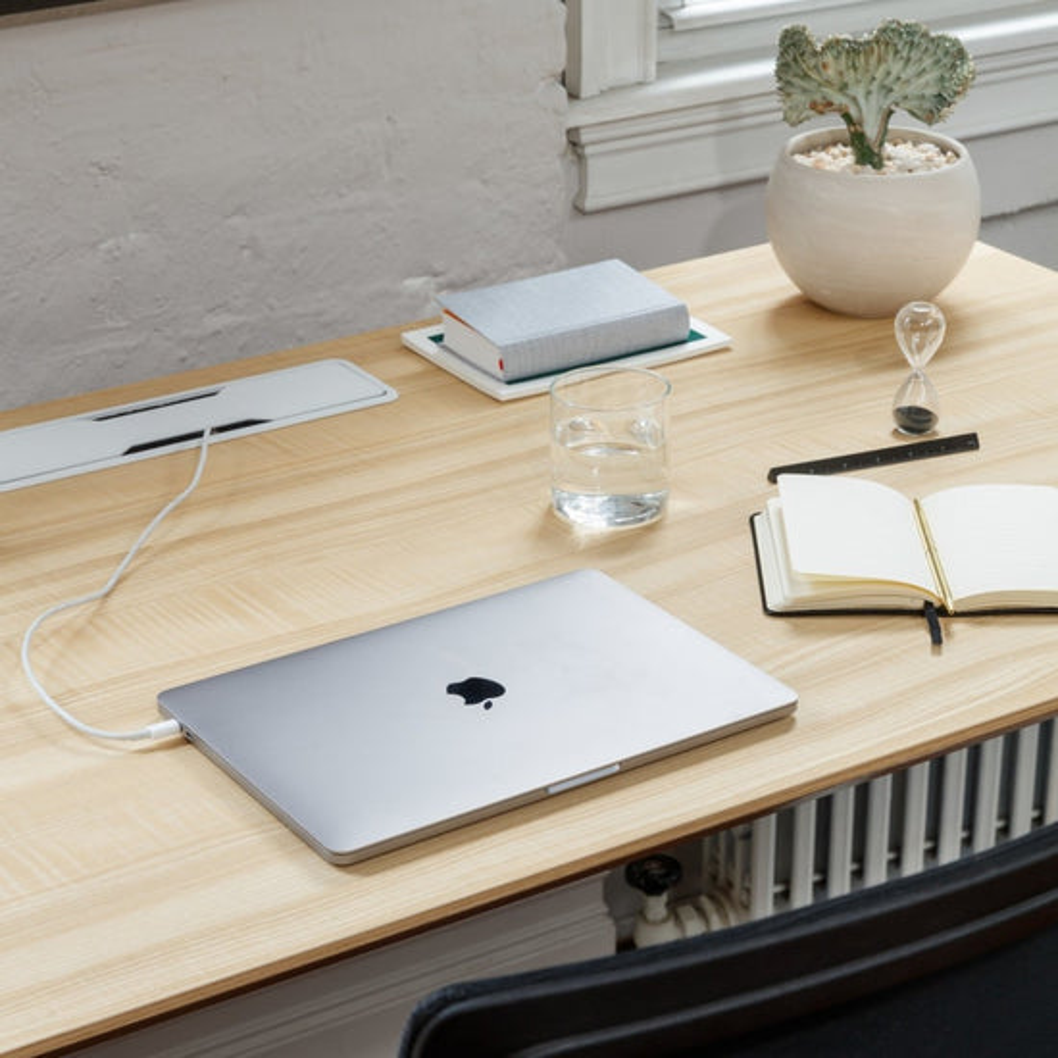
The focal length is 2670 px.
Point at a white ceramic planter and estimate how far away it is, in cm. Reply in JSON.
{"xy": [872, 227], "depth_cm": 198.7}
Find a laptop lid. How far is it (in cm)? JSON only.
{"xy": [470, 708], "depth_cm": 151.2}
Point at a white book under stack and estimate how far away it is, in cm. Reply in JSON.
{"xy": [560, 329], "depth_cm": 191.3}
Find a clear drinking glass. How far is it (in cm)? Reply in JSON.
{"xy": [610, 447], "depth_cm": 175.4}
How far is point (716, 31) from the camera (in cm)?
241.6
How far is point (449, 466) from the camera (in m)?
1.81
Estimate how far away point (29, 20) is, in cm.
196.8
